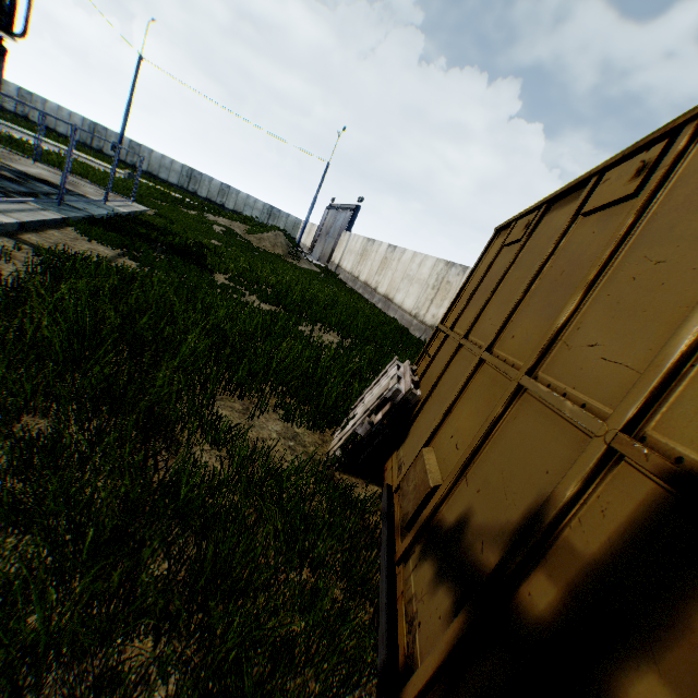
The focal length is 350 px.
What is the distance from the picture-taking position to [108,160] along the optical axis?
122 feet

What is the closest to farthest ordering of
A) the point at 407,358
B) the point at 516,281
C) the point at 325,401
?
1. the point at 516,281
2. the point at 325,401
3. the point at 407,358

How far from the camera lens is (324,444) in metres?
4.62

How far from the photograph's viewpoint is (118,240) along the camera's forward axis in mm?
9469

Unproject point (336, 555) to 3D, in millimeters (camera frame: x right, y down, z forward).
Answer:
(-101, 1667, 2814)

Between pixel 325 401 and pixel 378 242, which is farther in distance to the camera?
pixel 378 242

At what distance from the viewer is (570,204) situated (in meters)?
2.96

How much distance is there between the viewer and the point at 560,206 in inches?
126

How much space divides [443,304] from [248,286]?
8.31 m

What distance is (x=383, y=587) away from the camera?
2.16 meters

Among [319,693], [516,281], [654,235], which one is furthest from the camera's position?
[516,281]

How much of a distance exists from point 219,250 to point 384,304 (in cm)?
919

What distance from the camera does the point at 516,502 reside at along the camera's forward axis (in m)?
1.60

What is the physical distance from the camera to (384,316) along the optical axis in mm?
16547

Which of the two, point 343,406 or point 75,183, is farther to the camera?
point 75,183

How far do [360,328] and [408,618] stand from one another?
9.31 m

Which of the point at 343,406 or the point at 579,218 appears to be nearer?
the point at 579,218

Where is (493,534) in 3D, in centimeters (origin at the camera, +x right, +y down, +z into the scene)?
(68, 87, 163)

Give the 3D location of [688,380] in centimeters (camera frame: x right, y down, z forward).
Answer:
(110, 10, 113)

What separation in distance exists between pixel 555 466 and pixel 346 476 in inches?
119

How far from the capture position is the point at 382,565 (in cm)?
235

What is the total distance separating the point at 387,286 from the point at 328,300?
7.37 metres

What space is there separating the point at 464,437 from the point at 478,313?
166 centimetres
